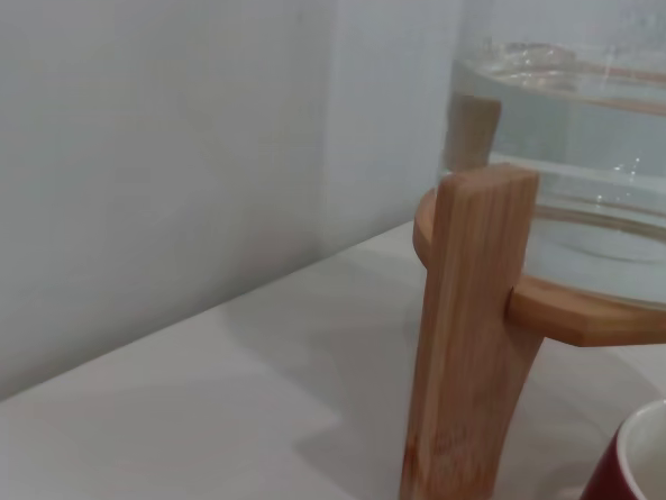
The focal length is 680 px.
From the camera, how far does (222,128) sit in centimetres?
38.4

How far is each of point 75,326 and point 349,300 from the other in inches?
6.42

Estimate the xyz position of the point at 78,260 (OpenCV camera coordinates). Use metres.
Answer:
(-0.128, 0.005, 0.344)

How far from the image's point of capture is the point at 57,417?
31.5 centimetres

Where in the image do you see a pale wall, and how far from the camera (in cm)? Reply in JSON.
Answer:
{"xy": [139, 155], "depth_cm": 34.9}

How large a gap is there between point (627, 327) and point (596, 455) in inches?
4.62

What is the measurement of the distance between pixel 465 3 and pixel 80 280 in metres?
0.354

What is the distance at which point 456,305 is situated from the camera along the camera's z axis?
223mm

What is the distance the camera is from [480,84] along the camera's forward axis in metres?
0.250

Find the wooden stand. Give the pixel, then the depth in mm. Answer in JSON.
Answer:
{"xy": [471, 347], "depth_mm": 235}

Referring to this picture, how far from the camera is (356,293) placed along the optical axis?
440 millimetres

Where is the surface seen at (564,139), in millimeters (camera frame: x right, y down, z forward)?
(77, -37, 230)

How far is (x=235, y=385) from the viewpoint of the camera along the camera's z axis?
344mm

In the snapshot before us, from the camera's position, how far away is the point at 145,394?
33.3 cm

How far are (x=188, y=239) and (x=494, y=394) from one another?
0.209m

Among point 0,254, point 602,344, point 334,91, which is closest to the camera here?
point 602,344

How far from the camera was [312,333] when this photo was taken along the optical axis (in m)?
0.394

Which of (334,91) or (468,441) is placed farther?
(334,91)
